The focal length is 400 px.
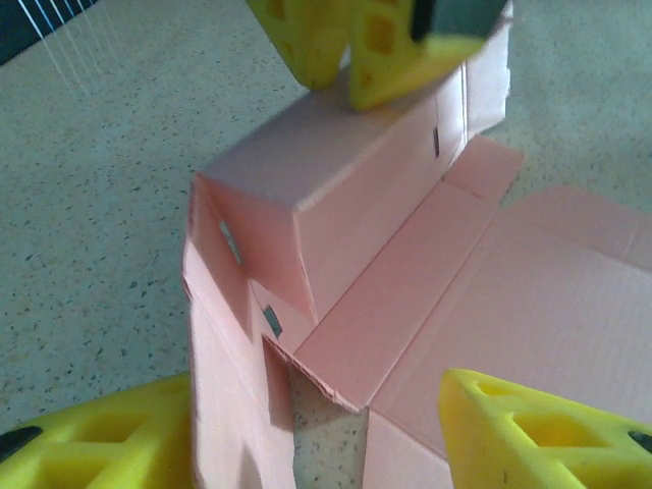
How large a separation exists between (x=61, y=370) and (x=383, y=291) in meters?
0.16

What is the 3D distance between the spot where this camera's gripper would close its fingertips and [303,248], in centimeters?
3.6

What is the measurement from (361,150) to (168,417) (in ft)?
0.27

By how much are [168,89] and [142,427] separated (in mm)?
334

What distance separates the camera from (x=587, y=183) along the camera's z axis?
24.7 cm

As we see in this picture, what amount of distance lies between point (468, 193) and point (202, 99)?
224mm

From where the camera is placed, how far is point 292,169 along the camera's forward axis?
10.8 cm

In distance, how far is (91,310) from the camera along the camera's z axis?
0.657ft

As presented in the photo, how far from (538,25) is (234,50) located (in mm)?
304

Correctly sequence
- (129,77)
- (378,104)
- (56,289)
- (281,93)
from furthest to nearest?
(129,77), (281,93), (56,289), (378,104)

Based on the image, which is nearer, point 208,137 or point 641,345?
point 641,345

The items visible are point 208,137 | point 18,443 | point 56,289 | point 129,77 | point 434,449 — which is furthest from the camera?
point 129,77

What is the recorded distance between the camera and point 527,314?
0.625 feet

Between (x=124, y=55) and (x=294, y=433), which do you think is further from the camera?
(x=124, y=55)

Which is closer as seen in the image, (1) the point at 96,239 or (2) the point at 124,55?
(1) the point at 96,239

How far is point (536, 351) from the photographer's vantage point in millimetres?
178

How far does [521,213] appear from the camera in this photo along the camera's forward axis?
0.23 m

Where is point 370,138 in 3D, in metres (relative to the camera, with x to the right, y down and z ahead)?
(0.013, -0.031, 0.116)

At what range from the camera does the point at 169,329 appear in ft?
0.63

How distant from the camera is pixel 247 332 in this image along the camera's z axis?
0.12 metres

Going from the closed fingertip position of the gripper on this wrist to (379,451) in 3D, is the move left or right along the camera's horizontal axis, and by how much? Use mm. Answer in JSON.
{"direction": "right", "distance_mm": 20}

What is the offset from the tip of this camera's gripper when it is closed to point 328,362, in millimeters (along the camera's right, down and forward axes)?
(0, 19, 86)

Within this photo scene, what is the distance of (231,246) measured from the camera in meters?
0.12

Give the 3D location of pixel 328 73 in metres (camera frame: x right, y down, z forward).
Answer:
(0.001, -0.059, 0.137)

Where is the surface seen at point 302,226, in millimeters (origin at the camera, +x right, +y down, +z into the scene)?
(-6, -4, 102)

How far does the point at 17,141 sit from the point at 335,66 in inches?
11.23

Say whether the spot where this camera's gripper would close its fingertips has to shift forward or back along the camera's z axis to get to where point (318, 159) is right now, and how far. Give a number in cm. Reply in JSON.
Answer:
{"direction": "forward", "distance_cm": 1.7}
